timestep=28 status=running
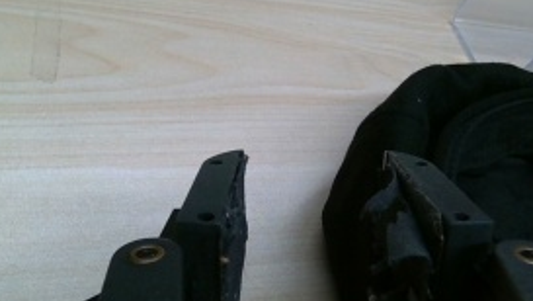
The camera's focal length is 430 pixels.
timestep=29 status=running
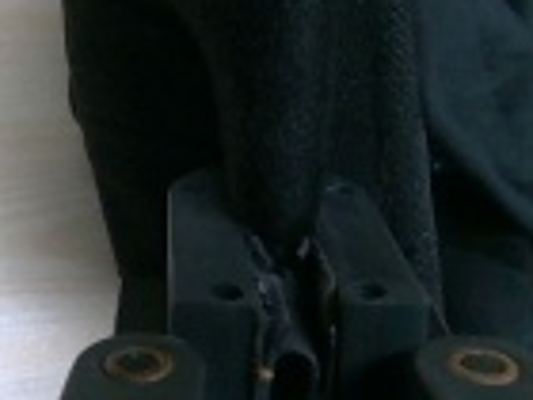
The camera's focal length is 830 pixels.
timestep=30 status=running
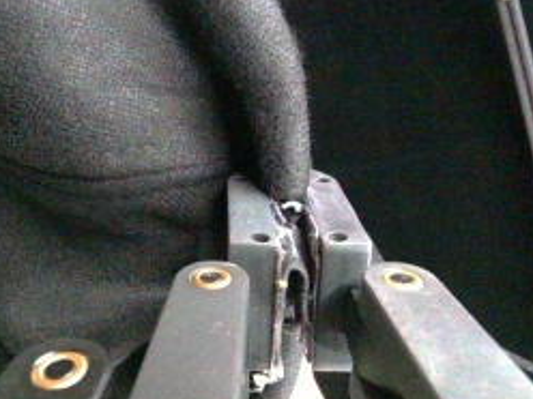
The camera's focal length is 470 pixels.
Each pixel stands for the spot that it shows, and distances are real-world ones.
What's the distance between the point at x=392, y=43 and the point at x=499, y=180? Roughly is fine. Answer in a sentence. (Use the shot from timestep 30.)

The vector from the point at x=392, y=43 to the point at x=499, y=180 has a length of 45 cm.

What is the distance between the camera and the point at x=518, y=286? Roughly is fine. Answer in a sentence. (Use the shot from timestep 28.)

The point at x=518, y=286 sits 6 cm from the camera.

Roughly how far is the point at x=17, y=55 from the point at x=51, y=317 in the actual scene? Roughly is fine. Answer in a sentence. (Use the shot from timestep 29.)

A straight line from the point at x=17, y=55 to the point at x=51, y=317 would be 8 cm long.

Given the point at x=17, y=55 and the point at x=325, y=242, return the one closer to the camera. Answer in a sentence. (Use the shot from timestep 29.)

For the point at x=17, y=55 versus the point at x=325, y=242, closer to the camera is the point at x=325, y=242.

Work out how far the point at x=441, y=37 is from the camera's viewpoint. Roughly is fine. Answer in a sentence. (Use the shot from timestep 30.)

The point at x=441, y=37 appears at a camera distance of 120 cm.

